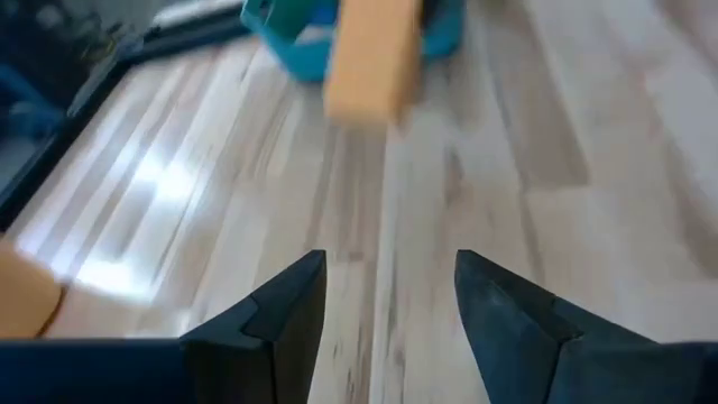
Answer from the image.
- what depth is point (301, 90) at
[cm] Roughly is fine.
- About 37 cm
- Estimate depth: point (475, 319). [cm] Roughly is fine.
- About 9 cm
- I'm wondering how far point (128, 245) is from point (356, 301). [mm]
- About 219 mm
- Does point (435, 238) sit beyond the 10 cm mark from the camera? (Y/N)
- Y
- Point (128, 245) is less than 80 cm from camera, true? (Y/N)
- Y
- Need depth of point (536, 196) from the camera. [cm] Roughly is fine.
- About 22 cm
